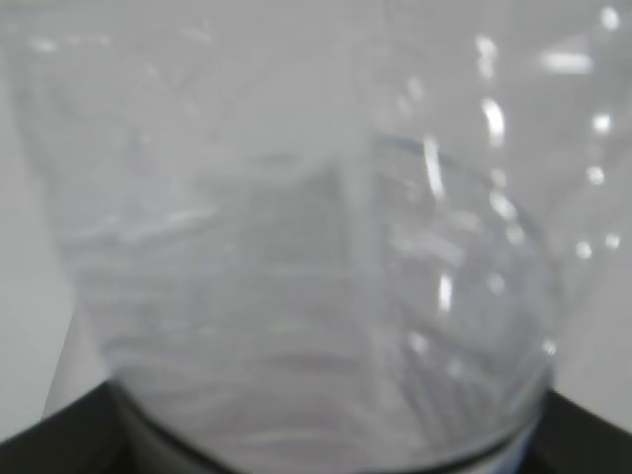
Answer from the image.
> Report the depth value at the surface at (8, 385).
About 37.6 cm
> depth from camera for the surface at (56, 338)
About 38.5 cm
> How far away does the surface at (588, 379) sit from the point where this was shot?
About 35.2 cm
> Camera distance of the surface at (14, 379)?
About 37.6 cm
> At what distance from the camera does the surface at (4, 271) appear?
About 39.5 cm
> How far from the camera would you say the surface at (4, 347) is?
About 38.0 cm
